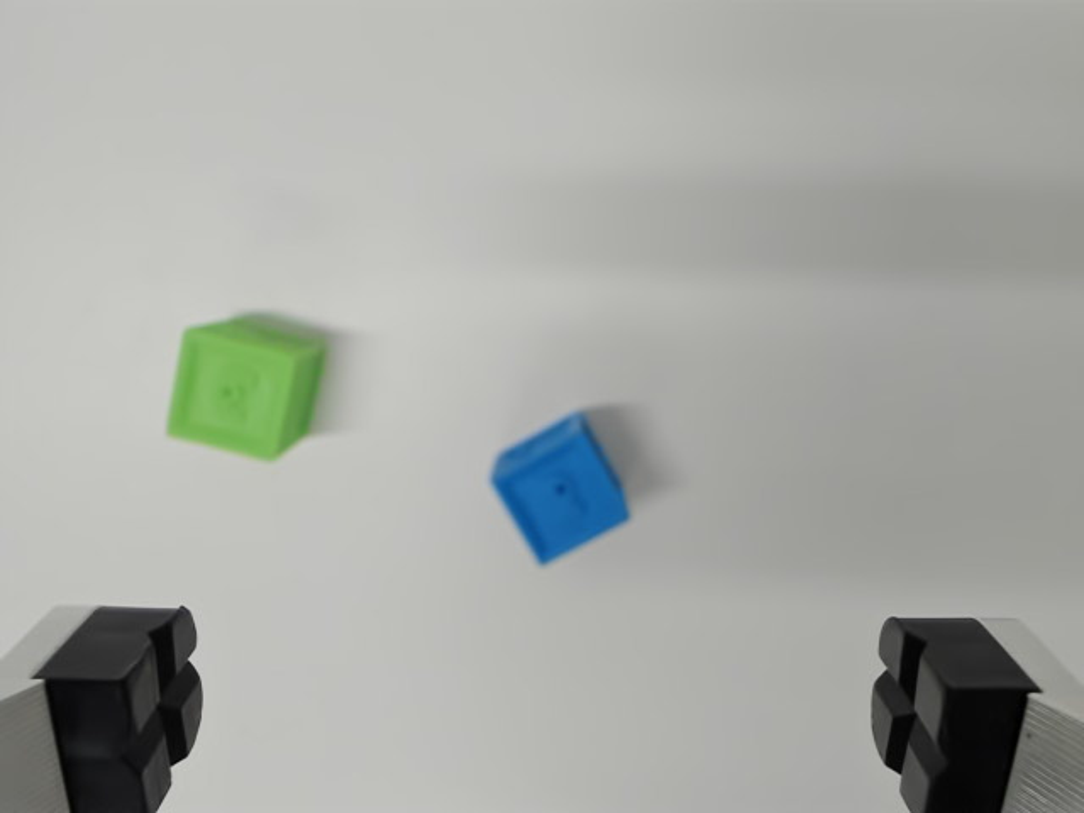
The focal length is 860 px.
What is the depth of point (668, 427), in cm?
47.0
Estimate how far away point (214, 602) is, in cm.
49.7
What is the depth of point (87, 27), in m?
0.442
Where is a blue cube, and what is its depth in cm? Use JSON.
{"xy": [561, 486], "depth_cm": 42.8}
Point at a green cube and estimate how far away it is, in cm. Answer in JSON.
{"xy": [243, 388], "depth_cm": 42.5}
